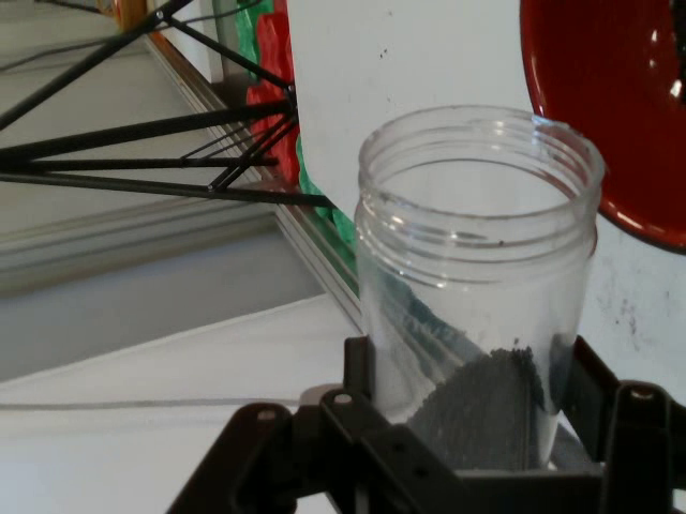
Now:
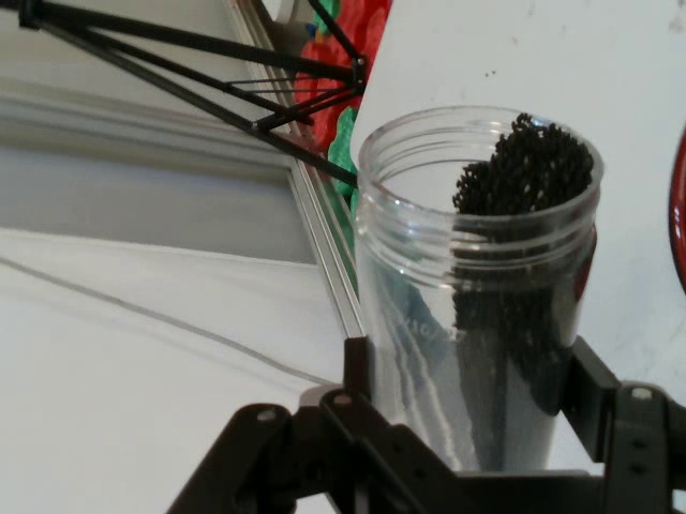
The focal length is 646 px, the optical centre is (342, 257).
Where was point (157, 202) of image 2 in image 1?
[159, 294]
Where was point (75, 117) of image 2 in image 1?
[59, 245]
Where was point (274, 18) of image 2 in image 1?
[210, 81]
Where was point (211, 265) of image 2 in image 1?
[227, 332]
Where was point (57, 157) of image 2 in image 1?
[56, 289]
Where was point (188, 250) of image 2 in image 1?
[201, 327]
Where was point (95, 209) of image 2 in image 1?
[104, 322]
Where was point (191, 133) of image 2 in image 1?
[169, 217]
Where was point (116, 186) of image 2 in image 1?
[117, 294]
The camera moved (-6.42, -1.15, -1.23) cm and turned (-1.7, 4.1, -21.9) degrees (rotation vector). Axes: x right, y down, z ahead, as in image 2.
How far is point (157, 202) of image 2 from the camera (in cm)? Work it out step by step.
In image 1: (159, 294)
Lens distortion: small
Without the rotation = (159, 294) rotated by (1.7, -4.1, 21.9) degrees = (112, 194)
Shift in x = 112 - 157 = -45 px
Pixels from centre = 112 - 342 = -230 px
Depth = (focal length * move right - pixels from centre * move ahead) / shift = (646 * (-6.42) - (-230) * (-1.23)) / (-45) = (-4147.32 - 282.9) / (-45) = -4430.22 / (-45) = 98.4 cm
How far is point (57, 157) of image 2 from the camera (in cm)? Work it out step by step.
In image 1: (56, 289)
Lens distortion: small
Without the rotation = (56, 289) rotated by (1.7, -4.1, 21.9) degrees = (12, 149)
Shift in x = 12 - 57 = -45 px
Pixels from centre = 12 - 342 = -330 px
Depth = (focal length * move right - pixels from centre * move ahead) / shift = (646 * (-6.42) - (-330) * (-1.23)) / (-45) = (-4147.32 - 405.9) / (-45) = -4553.22 / (-45) = 101.2 cm
